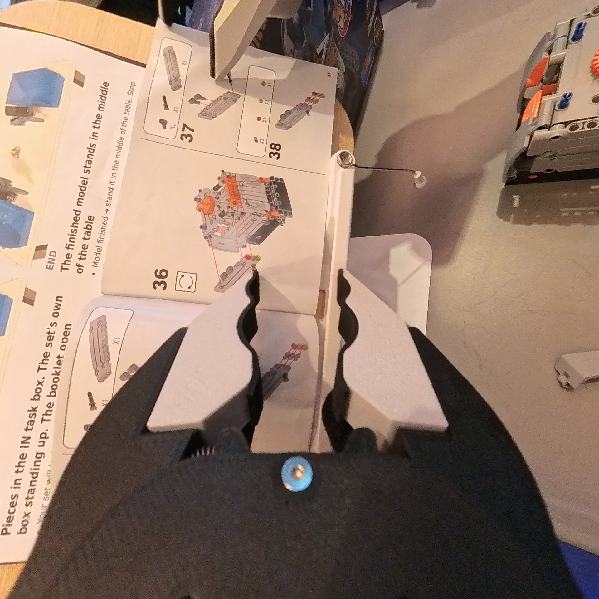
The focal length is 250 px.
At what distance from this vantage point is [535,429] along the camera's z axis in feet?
0.74

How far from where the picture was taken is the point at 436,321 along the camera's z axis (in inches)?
11.02

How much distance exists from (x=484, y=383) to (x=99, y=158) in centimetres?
36.0

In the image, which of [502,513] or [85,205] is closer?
[502,513]

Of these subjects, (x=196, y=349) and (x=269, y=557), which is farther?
(x=196, y=349)

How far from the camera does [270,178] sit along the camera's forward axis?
6.50 inches

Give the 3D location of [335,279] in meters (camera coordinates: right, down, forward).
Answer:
(0.022, -0.012, 0.155)

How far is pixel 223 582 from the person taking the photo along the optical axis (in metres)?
0.04

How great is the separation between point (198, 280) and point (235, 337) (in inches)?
3.01

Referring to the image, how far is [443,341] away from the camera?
0.898 feet

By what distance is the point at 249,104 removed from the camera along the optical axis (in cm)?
16.9

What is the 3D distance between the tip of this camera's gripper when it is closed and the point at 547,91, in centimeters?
25.3

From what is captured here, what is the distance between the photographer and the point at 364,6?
1.021 ft

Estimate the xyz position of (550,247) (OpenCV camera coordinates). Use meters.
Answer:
(0.237, -0.049, 0.237)

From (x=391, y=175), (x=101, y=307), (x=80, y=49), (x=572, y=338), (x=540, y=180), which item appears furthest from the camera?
(x=391, y=175)

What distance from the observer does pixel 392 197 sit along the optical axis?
1.074ft

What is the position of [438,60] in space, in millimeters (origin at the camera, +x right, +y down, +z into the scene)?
(177, -304, 320)

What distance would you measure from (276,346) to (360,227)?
25.6cm

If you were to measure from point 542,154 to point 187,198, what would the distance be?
26.4 cm

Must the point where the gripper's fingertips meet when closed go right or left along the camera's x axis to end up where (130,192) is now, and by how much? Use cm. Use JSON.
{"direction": "left", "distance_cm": 10.0}

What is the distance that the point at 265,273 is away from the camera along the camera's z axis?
0.16m

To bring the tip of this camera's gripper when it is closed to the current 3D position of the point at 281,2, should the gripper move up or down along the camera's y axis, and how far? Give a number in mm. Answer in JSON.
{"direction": "up", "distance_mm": 165}

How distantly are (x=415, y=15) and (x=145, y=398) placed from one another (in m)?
0.54

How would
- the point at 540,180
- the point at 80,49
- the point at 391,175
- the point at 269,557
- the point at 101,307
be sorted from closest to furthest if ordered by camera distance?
1. the point at 269,557
2. the point at 101,307
3. the point at 80,49
4. the point at 540,180
5. the point at 391,175

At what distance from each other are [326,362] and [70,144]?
197mm

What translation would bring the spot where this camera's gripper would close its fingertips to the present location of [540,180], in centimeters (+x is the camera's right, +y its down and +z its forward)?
(23.3, -10.0, 9.2)

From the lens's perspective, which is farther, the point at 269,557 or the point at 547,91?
the point at 547,91
